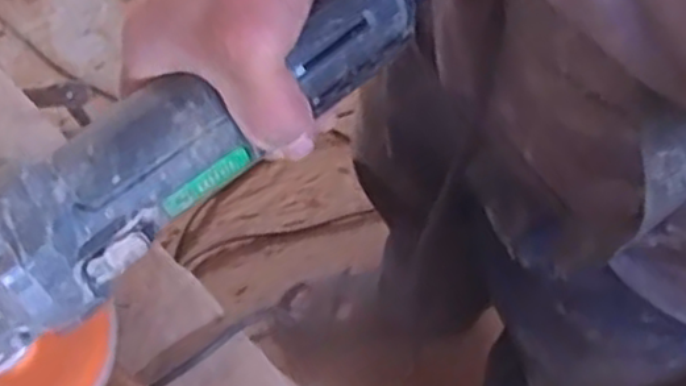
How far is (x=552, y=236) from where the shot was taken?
58.8cm

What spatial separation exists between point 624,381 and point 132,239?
0.448 m

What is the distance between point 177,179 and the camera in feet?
1.216

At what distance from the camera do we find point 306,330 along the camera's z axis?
1210mm

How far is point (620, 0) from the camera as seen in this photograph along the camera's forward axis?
324mm

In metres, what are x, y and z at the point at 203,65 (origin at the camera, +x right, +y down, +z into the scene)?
(-0.057, -0.052, 0.357)

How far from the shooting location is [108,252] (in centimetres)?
36.4

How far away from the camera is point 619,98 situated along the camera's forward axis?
0.406m

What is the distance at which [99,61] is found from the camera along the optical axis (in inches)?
57.55

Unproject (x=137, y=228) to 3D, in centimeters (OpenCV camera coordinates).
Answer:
(-8.7, 1.5, 36.8)

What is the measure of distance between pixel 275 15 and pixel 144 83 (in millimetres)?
75

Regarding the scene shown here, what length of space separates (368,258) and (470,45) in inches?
30.57

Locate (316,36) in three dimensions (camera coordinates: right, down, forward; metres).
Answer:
(-0.012, -0.067, 0.382)

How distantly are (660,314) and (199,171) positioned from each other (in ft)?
1.024

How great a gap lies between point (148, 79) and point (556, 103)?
0.207m

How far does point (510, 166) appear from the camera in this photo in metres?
0.585

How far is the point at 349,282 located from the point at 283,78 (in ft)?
2.985

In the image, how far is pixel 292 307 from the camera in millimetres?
1225
